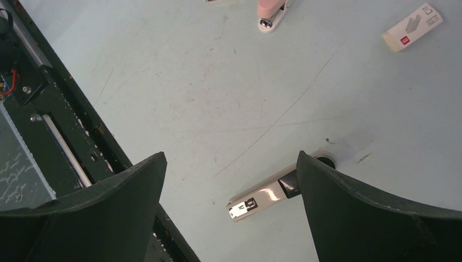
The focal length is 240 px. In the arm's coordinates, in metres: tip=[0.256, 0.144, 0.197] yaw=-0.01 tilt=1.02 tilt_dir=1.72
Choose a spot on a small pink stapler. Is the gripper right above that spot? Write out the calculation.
Small pink stapler: pixel (270, 13)
Spot straight below the gripper: (264, 157)
Gap right in the image ≈ 0.016 m
Gap up in the image ≈ 0.184 m
Image right, in the arm's axes = (cos(yaw), sin(yaw)) = (cos(-0.01), sin(-0.01)) = (1.000, -0.010)
Image up, in the arm's axes = (-sin(yaw), cos(yaw)) = (0.010, 1.000)
Move = gap right × image right + gap up × image up = 0.016 × (1.000, -0.010) + 0.184 × (0.010, 1.000) = (0.018, 0.184) m
New position = tip + move = (0.256, 0.144) + (0.018, 0.184) = (0.274, 0.328) m
Distance to move = √(0.018² + 0.184²) = 0.185 m
Lined up (within 0.02 m)? 0.185 ≥ 0.02, so no
